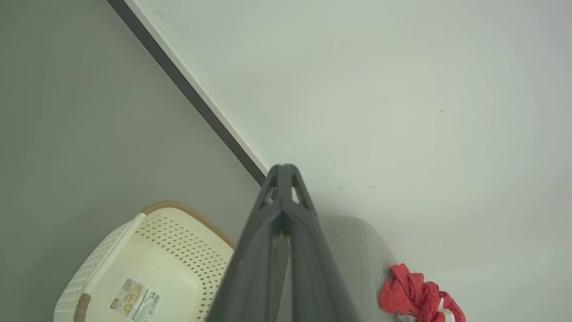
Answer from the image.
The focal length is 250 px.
lens-to-point (x=480, y=80) distance: 55.3 cm.
lens-to-point (x=26, y=164) distance: 36.2 cm.
lens-to-point (x=253, y=86) distance: 63.7 cm.
lens-to-point (x=429, y=86) distance: 57.9 cm.
lens-to-point (x=68, y=111) distance: 43.9 cm.
lens-to-point (x=145, y=35) distance: 58.4 cm.
point (x=113, y=187) to point (x=429, y=86) straight line: 72.8 cm.
point (x=113, y=187) z-depth: 46.6 cm.
